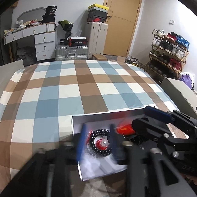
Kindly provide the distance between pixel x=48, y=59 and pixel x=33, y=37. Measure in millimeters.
655 mm
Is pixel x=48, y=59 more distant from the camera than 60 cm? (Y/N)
Y
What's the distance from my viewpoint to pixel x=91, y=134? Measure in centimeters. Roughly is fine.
17 cm
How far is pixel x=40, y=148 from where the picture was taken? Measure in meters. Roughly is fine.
0.14 m
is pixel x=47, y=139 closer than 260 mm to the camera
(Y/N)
Y
